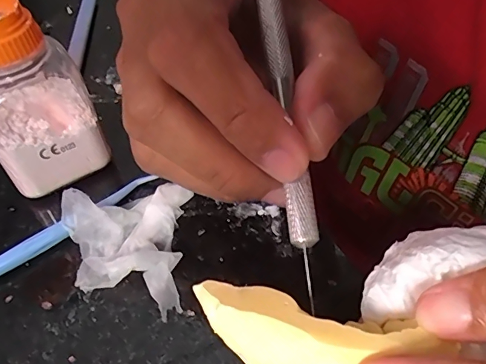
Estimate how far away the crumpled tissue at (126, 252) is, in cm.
16.0
